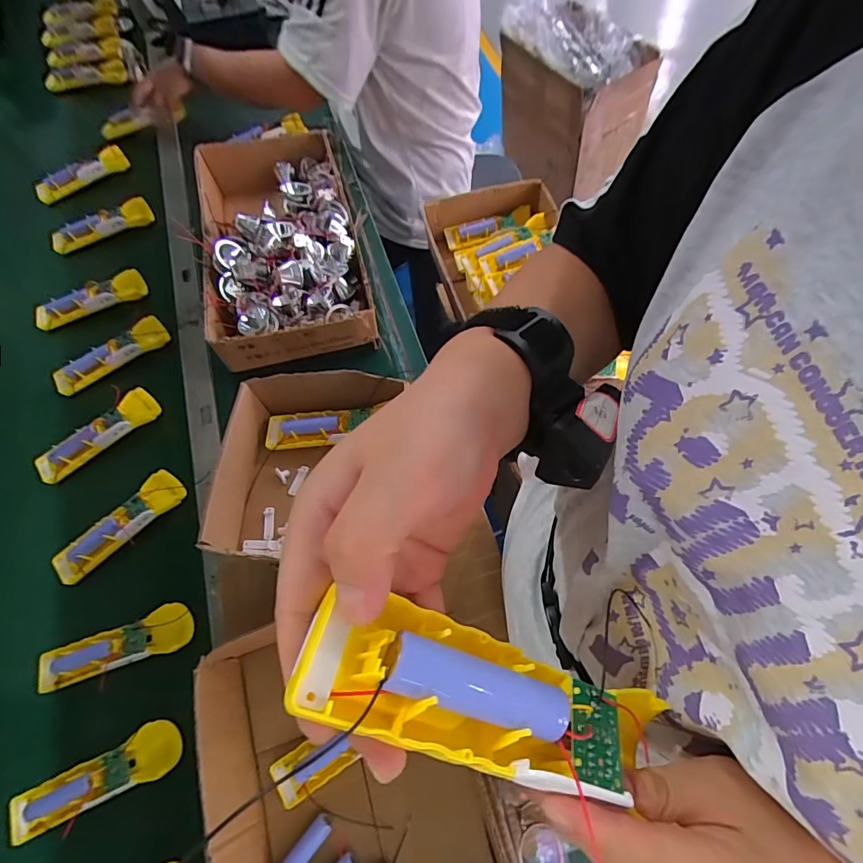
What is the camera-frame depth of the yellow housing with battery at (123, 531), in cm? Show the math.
Edges: (55, 573), (178, 479)
Actual span across the view ~ 19.2 cm
Span in pixels = sqrt((178 - 55)**2 + (573 - 479)**2) = 155 px
Focal length ~ 460 px
Distance from the camera = focal length * actual span / span in pixels = 460 * 19.2 / 155 = 57.0 cm
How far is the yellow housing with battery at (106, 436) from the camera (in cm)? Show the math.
Edges: (37, 474), (154, 397)
Actual span across the view ~ 18.9 cm
Span in pixels = sqrt((154 - 37)**2 + (474 - 397)**2) = 140 px
Distance from the camera = focal length * actual span / span in pixels = 460 * 18.9 / 140 = 62.1 cm
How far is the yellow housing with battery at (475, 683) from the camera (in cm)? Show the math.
Edges: (303, 641), (636, 748)
Actual span across the view ~ 12.2 cm
Span in pixels = sqrt((636 - 303)**2 + (748 - 641)**2) = 350 px
Distance from the camera = focal length * actual span / span in pixels = 460 * 12.2 / 350 = 16.0 cm
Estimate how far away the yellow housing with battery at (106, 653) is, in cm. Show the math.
Edges: (37, 682), (193, 618)
Actual span across the view ~ 18.8 cm
Span in pixels = sqrt((193 - 37)**2 + (682 - 618)**2) = 169 px
Distance from the camera = focal length * actual span / span in pixels = 460 * 18.8 / 169 = 51.2 cm
